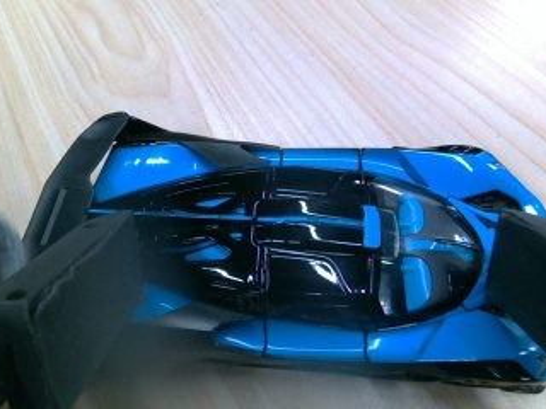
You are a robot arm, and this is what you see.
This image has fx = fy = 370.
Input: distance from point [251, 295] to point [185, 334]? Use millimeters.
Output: roughly 20 mm
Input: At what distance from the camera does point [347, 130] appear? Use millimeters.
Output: roughly 149 mm
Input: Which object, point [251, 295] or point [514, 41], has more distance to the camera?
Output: point [514, 41]
